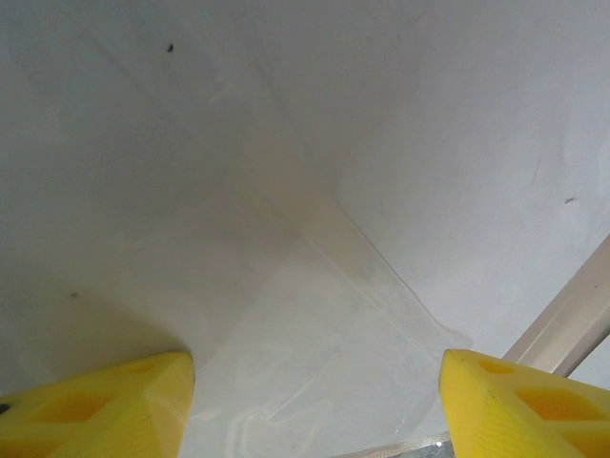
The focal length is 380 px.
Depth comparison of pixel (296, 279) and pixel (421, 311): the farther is pixel (421, 311).
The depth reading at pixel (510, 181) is 100 millimeters.
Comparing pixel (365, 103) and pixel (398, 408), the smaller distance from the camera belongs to pixel (365, 103).
